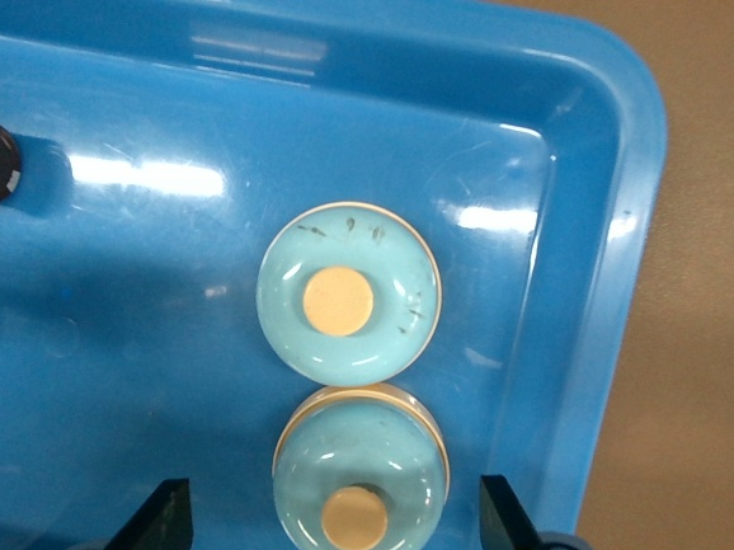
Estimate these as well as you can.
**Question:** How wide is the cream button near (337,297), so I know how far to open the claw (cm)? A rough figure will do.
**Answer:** approx. 2 cm

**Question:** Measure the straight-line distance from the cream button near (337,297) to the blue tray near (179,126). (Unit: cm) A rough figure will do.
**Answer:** approx. 10 cm

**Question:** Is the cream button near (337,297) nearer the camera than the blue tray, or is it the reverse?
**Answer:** the cream button

